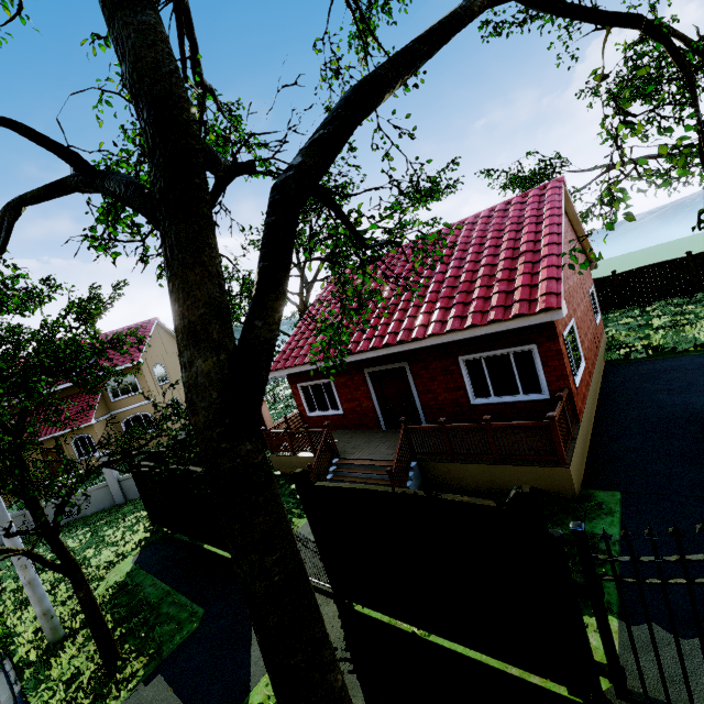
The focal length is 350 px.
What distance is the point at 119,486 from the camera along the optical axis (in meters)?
16.1

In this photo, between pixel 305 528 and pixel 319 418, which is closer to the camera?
pixel 305 528

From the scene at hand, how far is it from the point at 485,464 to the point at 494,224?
7.69m

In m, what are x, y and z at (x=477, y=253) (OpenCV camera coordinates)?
(3.92, -3.07, 10.96)

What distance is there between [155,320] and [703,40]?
3548 centimetres

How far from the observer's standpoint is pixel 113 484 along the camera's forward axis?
1606cm

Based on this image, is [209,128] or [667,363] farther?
[667,363]

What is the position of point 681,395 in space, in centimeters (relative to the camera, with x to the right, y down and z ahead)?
(906, 119, 968)

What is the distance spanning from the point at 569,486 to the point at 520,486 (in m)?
4.20

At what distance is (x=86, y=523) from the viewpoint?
15164mm

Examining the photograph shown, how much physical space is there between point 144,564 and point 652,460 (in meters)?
13.3

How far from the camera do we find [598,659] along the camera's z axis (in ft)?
14.4

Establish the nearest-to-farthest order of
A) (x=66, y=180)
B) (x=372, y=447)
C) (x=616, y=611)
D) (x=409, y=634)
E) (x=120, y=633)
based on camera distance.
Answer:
1. (x=66, y=180)
2. (x=616, y=611)
3. (x=409, y=634)
4. (x=120, y=633)
5. (x=372, y=447)

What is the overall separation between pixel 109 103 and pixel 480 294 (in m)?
8.80

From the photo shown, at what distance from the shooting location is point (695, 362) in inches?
448

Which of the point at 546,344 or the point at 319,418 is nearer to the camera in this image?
the point at 546,344

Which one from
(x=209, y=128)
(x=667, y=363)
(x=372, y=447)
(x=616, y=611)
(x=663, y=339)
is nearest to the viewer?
(x=616, y=611)

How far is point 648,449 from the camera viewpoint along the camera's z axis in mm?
7879

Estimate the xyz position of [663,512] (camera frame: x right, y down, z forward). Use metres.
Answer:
(5.42, 2.78, 6.12)

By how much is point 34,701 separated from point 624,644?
1027cm

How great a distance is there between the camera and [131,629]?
7707mm

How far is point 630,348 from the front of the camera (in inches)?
556

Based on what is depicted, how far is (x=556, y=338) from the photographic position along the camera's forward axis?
324 inches
